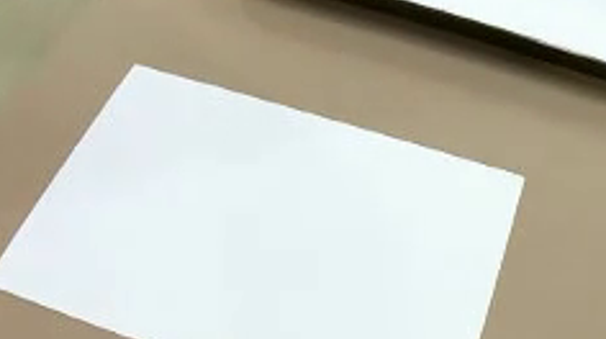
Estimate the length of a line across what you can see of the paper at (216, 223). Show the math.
Actual size ≈ 29.4 cm
Edge pixels: (60, 173), (487, 312)
Size in pixels = √((487 - 60)² + (312 - 173)²) = 449 px
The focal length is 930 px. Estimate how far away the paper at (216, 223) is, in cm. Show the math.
Distance from the camera = focal length × actual size / size in pixels = 930 × 29.4 / 449 = 60.9 cm
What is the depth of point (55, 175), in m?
0.602
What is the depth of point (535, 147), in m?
0.646
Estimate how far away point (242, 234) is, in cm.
58.4
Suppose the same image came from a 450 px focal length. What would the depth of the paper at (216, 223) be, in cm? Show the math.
Distance from the camera = focal length × actual size / size in pixels = 450 × 29.4 / 449 = 29.5 cm
